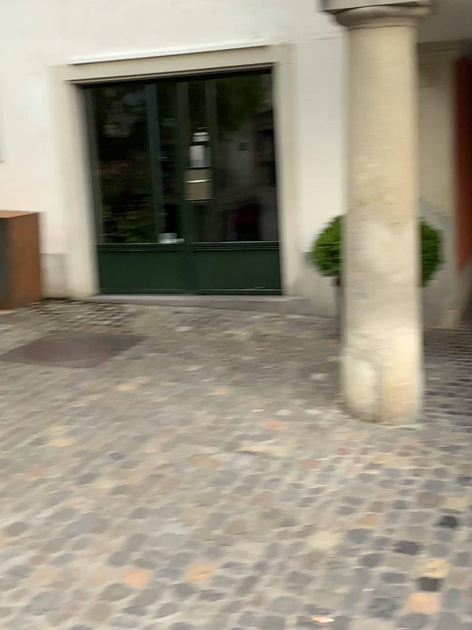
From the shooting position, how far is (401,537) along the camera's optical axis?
304 centimetres

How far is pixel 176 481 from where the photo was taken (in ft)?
11.6

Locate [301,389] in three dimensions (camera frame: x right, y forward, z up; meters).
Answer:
(0.39, 4.72, -0.44)

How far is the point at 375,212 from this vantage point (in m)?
4.04

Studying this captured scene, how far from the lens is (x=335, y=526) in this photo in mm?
3146

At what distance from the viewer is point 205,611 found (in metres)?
2.62

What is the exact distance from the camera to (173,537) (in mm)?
3082

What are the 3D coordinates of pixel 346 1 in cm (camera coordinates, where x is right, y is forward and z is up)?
(54, 378, 155)

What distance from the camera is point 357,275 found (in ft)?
13.6

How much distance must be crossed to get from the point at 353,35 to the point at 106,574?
8.93 feet

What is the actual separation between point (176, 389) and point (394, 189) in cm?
175

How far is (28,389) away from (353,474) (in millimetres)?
2143

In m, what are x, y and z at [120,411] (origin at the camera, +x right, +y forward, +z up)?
(-0.63, 4.39, -0.53)

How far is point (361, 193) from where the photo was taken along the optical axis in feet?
13.2

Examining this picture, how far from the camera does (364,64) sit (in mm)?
3869
